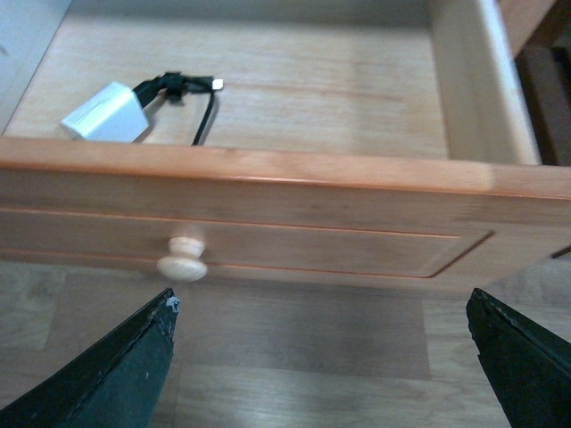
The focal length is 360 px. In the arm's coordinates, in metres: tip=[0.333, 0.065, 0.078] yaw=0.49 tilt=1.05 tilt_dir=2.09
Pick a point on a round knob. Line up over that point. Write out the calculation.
Round knob: pixel (181, 265)
Spot straight below the gripper: (301, 394)
Offset right in the image ≈ -0.064 m
Offset up in the image ≈ 0.039 m
Image right, in the arm's axes = (cos(yaw), sin(yaw)) = (cos(0.49), sin(0.49)) = (0.882, 0.471)
Image up, in the arm's axes = (-sin(yaw), cos(yaw)) = (-0.471, 0.882)
Move = offset right * image right + offset up * image up = -0.064 * (0.882, 0.471) + 0.039 * (-0.471, 0.882) = (-0.075, 0.004) m
Goal = tip + move = (0.333, 0.065) + (-0.075, 0.004) = (0.258, 0.069) m
Length of the move = sqrt((-0.075)^2 + 0.004^2) = 0.075 m
Lined up before moving (within 0.02 m)? 0.075 >= 0.02, so no
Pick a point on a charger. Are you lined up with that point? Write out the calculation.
Charger: pixel (111, 116)
Spot straight below the gripper: (301, 394)
Offset right in the image ≈ -0.129 m
Offset up in the image ≈ 0.146 m
Image right, in the arm's axes = (cos(yaw), sin(yaw)) = (cos(0.49), sin(0.49)) = (0.882, 0.471)
Image up, in the arm's axes = (-sin(yaw), cos(yaw)) = (-0.471, 0.882)
Move = offset right * image right + offset up * image up = -0.129 * (0.882, 0.471) + 0.146 * (-0.471, 0.882) = (-0.183, 0.068) m
Goal = tip + move = (0.333, 0.065) + (-0.183, 0.068) = (0.150, 0.133) m
Length of the move = sqrt((-0.183)^2 + 0.068^2) = 0.195 m
Lined up (within 0.02 m)? 0.195 >= 0.02, so no
